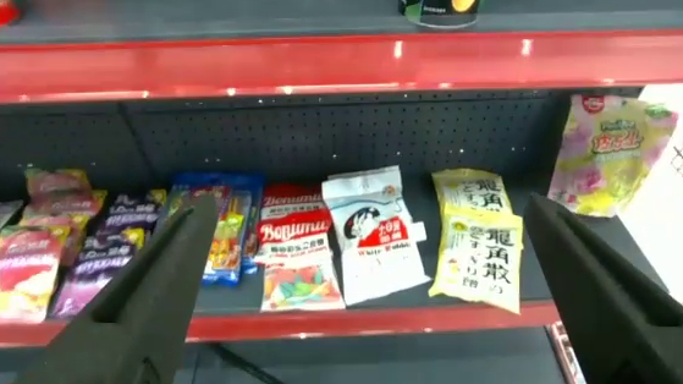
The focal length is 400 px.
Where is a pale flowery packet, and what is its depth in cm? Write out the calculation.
Location: (615, 153)
Edge pixels: (596, 216), (628, 96)
Size in the image = √((628 − 596)² + (216 − 96)²) = 124 px
Physical size ≈ 20.5 cm
Depth = focal length × physical size / size in the image = 400 × 20.5 / 124 = 66.1 cm
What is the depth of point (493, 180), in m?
0.77
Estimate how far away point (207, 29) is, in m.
0.29
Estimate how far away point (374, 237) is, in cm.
65.0
